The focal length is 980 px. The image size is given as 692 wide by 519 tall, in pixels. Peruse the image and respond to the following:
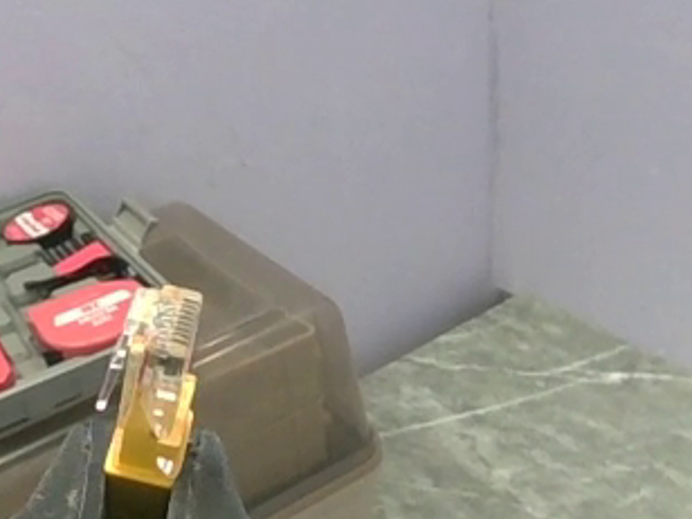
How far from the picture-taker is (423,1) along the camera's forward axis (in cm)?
77.0

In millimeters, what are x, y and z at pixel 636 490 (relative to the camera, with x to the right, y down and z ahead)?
(190, 155, 677)

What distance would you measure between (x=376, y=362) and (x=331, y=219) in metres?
0.154

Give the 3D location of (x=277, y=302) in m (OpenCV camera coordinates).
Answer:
(-0.038, 0.023, 0.522)

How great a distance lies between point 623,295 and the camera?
2.681 feet

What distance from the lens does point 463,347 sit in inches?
33.05

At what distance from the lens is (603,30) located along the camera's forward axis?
74.4 cm

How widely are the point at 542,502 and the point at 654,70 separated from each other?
0.306 metres

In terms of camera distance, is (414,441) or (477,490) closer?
(477,490)

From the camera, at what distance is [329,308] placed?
523 mm

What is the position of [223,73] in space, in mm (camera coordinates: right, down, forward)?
(-86, -128, 680)

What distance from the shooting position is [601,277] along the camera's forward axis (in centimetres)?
83.0

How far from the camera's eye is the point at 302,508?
534 mm

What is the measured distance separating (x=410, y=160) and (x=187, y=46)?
233 mm

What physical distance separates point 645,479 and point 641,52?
293 mm

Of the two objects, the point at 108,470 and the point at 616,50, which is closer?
the point at 108,470

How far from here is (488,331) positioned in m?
0.854

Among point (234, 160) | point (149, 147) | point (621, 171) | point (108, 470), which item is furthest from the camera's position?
point (621, 171)

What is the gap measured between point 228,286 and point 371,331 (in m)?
0.333

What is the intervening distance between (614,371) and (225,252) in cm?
36.7

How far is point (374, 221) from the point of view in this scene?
2.676 feet

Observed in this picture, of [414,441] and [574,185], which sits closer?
[414,441]

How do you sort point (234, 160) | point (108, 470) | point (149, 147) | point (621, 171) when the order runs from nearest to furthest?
point (108, 470)
point (149, 147)
point (234, 160)
point (621, 171)
